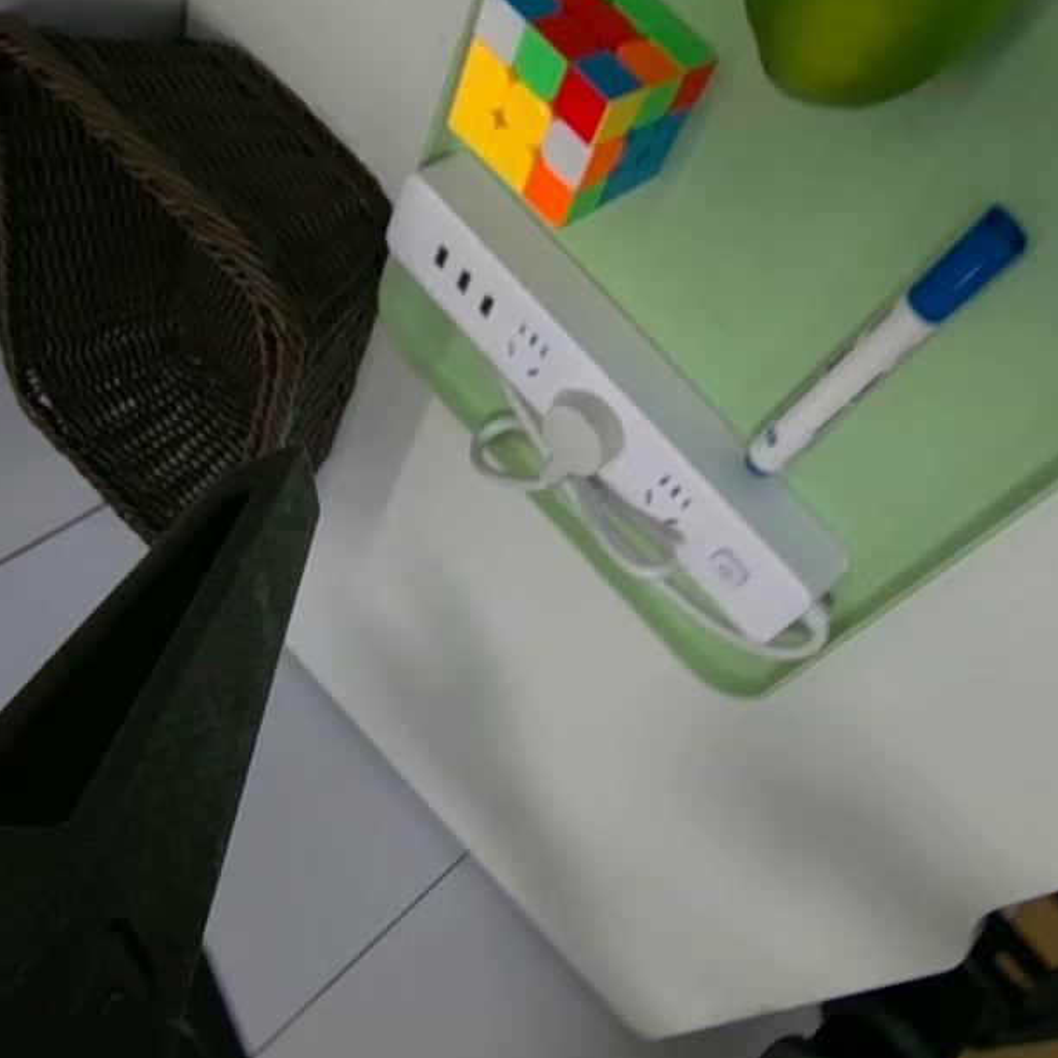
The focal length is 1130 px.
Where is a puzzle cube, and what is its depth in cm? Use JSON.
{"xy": [586, 70], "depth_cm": 33.8}
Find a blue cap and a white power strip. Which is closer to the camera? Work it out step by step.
Blue cap: at (993, 242), depth ~ 32.8 cm
White power strip: at (486, 260), depth ~ 44.9 cm
Compare the depths: 32.8 < 44.9
Answer: blue cap
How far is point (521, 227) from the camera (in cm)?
46.2
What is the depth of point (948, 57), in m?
0.284
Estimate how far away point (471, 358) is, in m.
0.543
